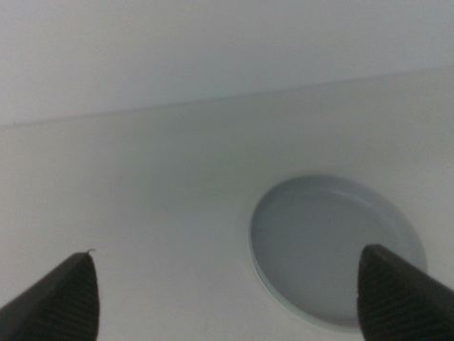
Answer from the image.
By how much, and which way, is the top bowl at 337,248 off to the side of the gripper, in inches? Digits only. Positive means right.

5.3

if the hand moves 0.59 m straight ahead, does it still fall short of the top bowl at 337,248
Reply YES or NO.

NO

